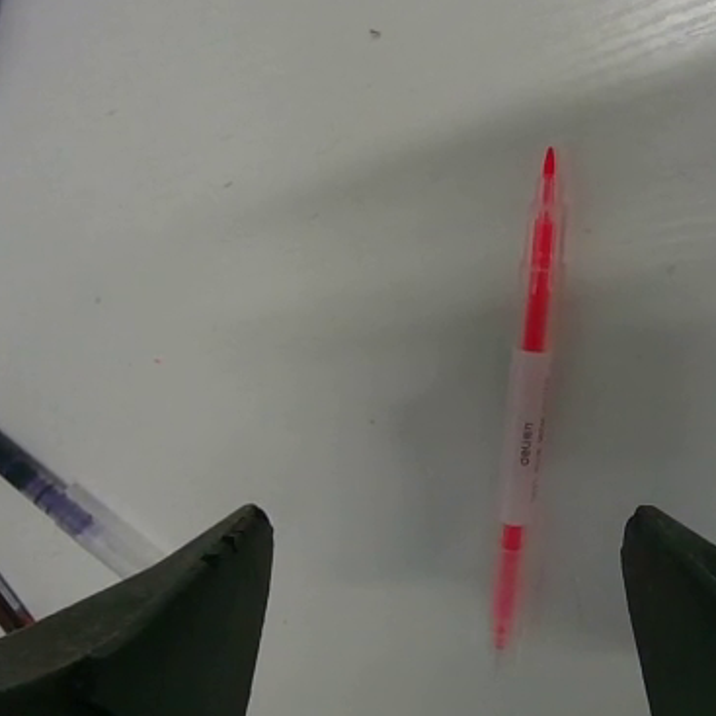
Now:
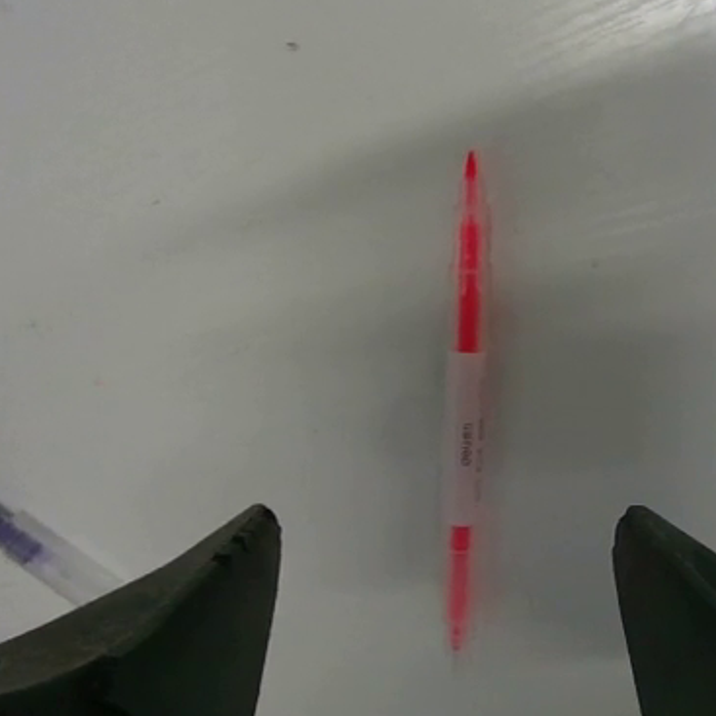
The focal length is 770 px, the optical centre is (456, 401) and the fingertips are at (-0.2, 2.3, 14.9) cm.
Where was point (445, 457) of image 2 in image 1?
[504, 456]
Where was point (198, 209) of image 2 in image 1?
[263, 195]
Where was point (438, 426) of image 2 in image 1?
[496, 424]
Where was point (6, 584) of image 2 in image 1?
[56, 553]
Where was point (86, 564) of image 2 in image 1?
[134, 539]
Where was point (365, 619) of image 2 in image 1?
[409, 612]
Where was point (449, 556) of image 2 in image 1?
[500, 555]
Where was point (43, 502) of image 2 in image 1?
[94, 476]
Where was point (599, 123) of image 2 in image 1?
[684, 125]
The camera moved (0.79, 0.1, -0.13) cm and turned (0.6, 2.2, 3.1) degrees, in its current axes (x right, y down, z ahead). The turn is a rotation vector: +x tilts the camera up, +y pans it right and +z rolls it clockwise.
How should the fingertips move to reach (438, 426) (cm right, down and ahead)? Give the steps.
In image 1: (496, 424)
Lens distortion: small
With the camera's turn undone = (496, 424) rotated by (-0.6, -2.2, -3.1) degrees = (468, 431)
Parallax in x = 468 − 438 = 30 px
Pixels from centre = 468 − 456 = 12 px
Depth = (focal length × move right − pixels from centre × move ahead) ÷ parallax = (770 × 0.79 − 12 × (-0.13)) ÷ 30 = (608.3 − (-1.56)) ÷ 30 = 609.86 ÷ 30 = 20.3 cm
Right of the camera = (x − centre x) × depth ÷ focal length = (438 − 456) × 20.3 ÷ 770 = -0.5 cm
Down from the camera = (y − centre y) × depth ÷ focal length = (426 − 401) × 20.3 ÷ 770 = 0.7 cm
Offset = (right, down, depth) − fingertips = (-0.5, 0.7, 20.3) − (-0.2, 2.3, 14.9) = (-0.3, -1.6, 5.4) cm
Between the fingers? no
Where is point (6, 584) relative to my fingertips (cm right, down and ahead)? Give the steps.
In image 1: (56, 553)
Lens distortion: small
With the camera's turn undone = (56, 553) rotated by (-0.6, -2.2, -3.1) degrees = (26, 587)
Parallax in x = 26 − 6 = 20 px
Pixels from centre = 26 − 456 = -430 px
Depth = (focal length × move right − pixels from centre × move ahead) ÷ parallax = (770 × 0.79 − (-430) × (-0.13)) ÷ 20 = (608.3 − 55.9) ÷ 20 = 552.4 ÷ 20 = 27.6 cm
Right of the camera ≈ -16.3 cm
Down from the camera ≈ 6.6 cm
Offset = (right, down, depth) − fingertips = (-16.3, 6.6, 27.6) − (-0.2, 2.3, 14.9) = (-16.1, 4.3, 12.7) cm
Between the fingers? no
